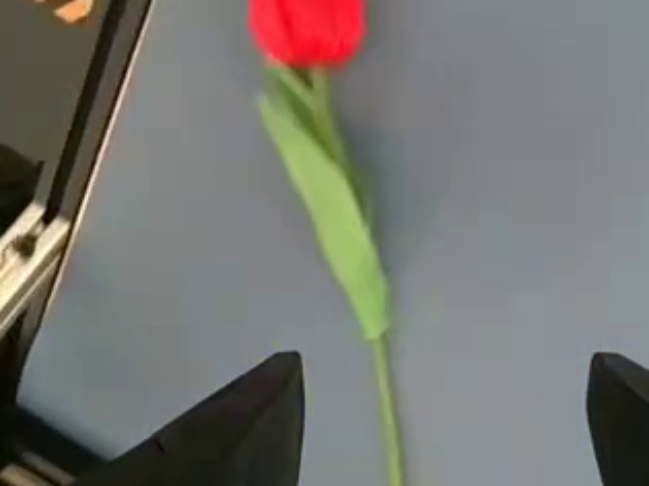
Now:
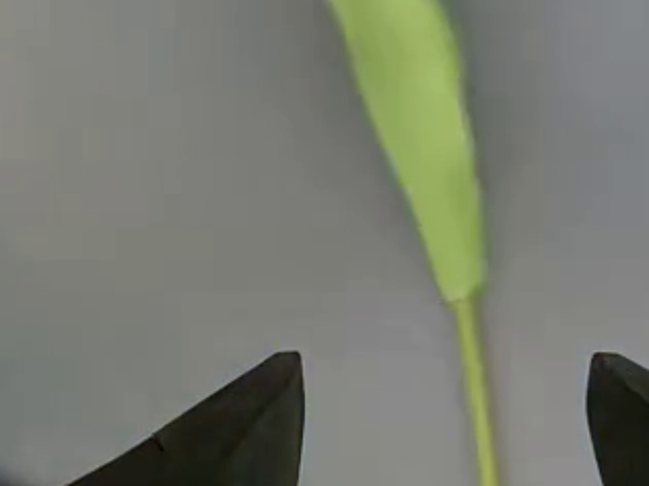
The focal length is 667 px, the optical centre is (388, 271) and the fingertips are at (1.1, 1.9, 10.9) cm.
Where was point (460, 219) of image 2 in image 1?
[375, 290]
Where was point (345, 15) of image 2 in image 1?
[295, 172]
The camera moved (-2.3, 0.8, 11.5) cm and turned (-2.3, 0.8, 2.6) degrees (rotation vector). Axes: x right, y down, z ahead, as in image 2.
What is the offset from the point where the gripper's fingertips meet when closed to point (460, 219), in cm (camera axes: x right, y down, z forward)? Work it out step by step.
Match in image 1: (375, 290)
Lens distortion: small
Corrected for the turn = (375, 290) rotated by (2.3, -0.8, -2.6) degrees = (366, 264)
Shift in x = 366 - 460 = -94 px
Pixels from centre = 366 - 388 = -22 px
Depth = (focal length · move right - pixels from centre · move ahead) / shift = (667 · (-2.3) - (-22) · 11.5) / (-94) = (-1534.1 - (-253)) / (-94) = -1281.1 / (-94) = 13.6 cm
Right of the camera = (x - centre x) · depth / focal length = (460 - 388) · 13.6 / 667 = 1.5 cm
Down from the camera = (y - centre y) · depth / focal length = (219 - 271) · 13.6 / 667 = -1.1 cm
Offset = (right, down, depth) - fingertips = (1.5, -1.1, 13.6) - (1.1, 1.9, 10.9) = (0.4, -3.0, 2.7) cm
Between the fingers? no
